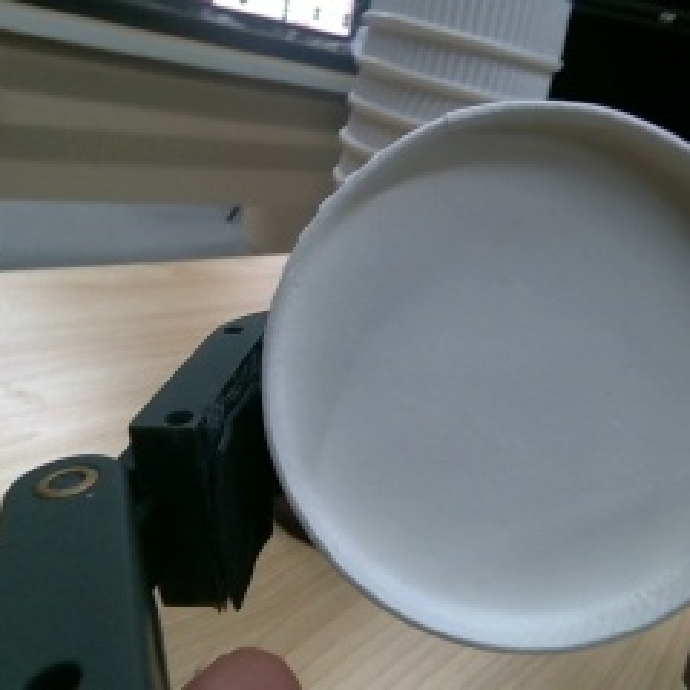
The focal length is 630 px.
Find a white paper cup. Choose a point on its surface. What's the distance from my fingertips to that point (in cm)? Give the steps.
Where the fingertips would meet: pixel (484, 356), depth ~ 11.2 cm
White paper cup: pixel (541, 357), depth ~ 8.3 cm
Ahead = object depth - fingertip depth = 8.3 - 11.2 = -2.9 cm
Right of the fingertips ~ 0.5 cm
Down from the fingertips ~ 0.0 cm
Distance = sqrt(ahead**2 + right**2 + down**2) = sqrt((-2.9)**2 + 0.5**2 + 0.0**2) = 2.9 cm
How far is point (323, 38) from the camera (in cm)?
206.0
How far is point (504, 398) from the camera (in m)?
0.084
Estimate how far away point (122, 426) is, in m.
0.327
